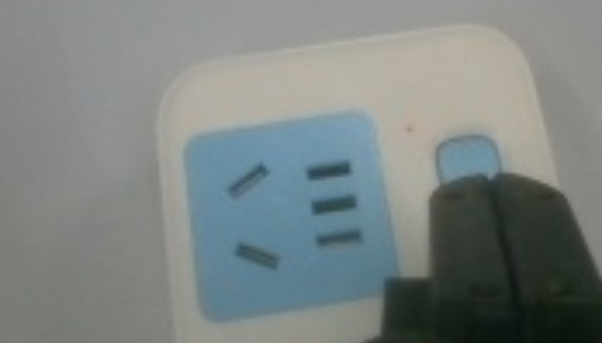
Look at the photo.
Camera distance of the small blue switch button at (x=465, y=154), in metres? 0.135
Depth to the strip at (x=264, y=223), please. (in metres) 0.134
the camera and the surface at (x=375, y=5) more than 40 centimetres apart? Nope
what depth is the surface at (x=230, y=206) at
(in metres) 0.136
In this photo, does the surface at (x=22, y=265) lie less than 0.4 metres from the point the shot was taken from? Yep
